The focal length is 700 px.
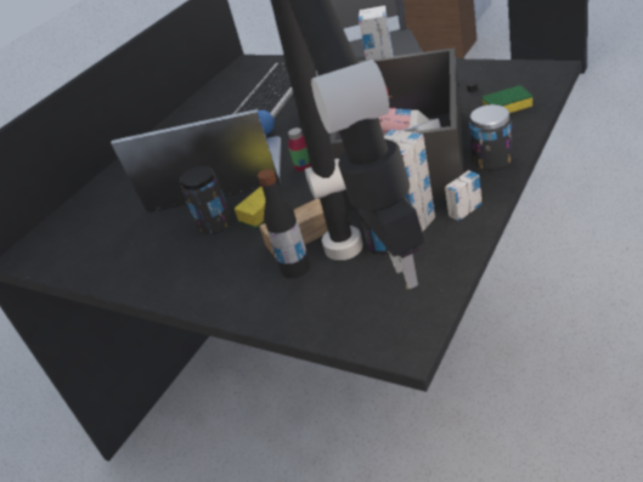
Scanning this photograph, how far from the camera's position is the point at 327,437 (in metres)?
2.007

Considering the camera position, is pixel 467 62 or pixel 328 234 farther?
pixel 467 62

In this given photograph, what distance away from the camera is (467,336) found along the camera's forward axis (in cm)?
218.9

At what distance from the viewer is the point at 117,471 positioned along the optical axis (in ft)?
6.815

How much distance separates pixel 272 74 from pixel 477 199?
96.0 cm

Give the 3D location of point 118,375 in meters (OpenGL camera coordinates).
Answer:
(-0.601, -0.399, -2.094)

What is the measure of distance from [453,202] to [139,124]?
1034 millimetres

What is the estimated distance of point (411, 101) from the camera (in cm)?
175.9

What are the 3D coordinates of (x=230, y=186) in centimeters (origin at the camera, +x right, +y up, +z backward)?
(-21.5, 12.9, -166.6)

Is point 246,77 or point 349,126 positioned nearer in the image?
point 349,126

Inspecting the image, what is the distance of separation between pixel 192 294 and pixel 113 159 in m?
0.704

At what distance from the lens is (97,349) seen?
200.8 cm

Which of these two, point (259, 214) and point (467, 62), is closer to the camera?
point (259, 214)

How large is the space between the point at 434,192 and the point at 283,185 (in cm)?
38.3

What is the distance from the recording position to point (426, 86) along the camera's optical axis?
68.05 inches

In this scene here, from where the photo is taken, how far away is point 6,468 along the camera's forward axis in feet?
7.157

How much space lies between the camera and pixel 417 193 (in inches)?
53.82
